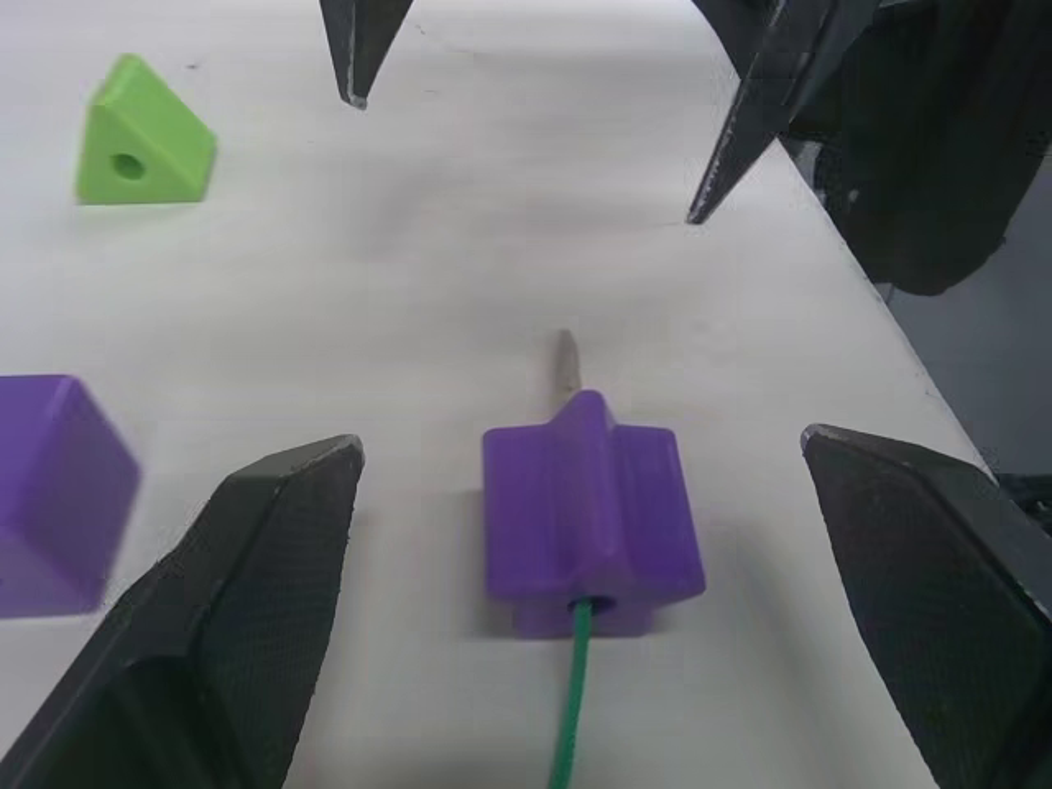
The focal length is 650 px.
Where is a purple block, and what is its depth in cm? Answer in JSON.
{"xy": [587, 528], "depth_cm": 9.2}
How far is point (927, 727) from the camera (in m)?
0.071
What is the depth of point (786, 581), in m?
0.115
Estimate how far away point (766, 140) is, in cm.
10.6
